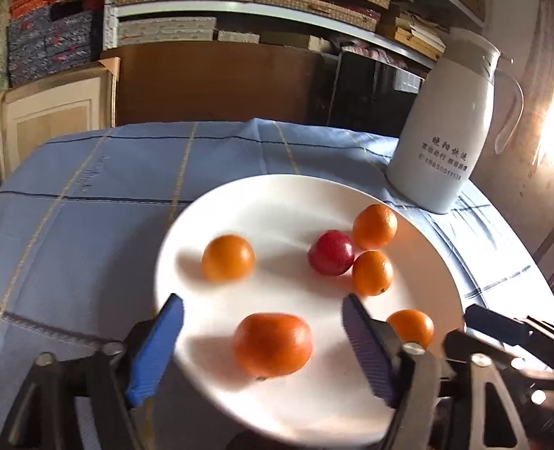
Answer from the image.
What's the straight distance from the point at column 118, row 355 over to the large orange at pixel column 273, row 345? Roughly 78 mm in a straight line.
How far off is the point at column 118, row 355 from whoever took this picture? I'd estimate 62 mm.
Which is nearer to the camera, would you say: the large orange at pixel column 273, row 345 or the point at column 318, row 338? The closer one is the large orange at pixel column 273, row 345.
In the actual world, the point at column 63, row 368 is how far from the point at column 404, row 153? Approximately 444 mm.
